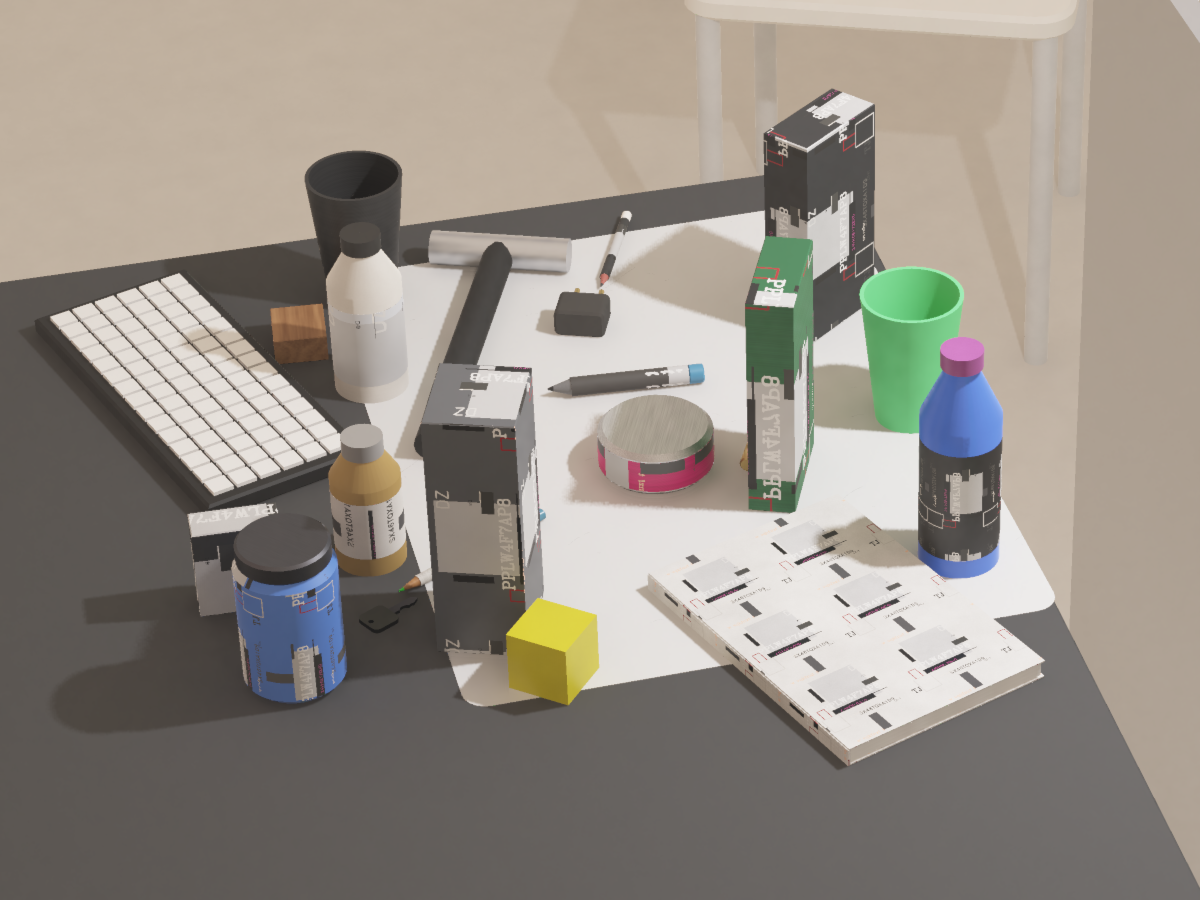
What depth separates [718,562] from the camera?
9.266 ft

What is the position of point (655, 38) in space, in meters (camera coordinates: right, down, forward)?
(0.074, -0.548, 5.367)

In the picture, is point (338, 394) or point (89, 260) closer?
point (338, 394)

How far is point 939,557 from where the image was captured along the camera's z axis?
2.817m

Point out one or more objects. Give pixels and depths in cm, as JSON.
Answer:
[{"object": "cup", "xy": [907, 338], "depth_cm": 291.0}, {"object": "key", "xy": [384, 616], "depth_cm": 280.5}]

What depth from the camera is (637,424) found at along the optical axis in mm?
2931

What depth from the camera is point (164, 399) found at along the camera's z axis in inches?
118.62

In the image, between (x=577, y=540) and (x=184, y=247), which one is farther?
(x=184, y=247)

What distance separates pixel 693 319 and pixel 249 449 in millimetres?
376

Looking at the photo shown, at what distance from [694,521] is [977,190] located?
7.218 ft

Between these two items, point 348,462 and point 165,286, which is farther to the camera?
point 165,286

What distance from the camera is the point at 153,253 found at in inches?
195.60

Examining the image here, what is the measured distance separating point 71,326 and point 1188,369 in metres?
0.871

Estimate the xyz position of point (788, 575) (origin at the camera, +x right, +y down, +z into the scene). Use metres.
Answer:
(0.131, 0.087, 2.809)

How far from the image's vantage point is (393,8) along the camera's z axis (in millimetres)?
5462

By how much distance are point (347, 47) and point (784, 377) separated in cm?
263.9

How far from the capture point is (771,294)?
2.805 metres

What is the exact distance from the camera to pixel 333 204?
306.6cm
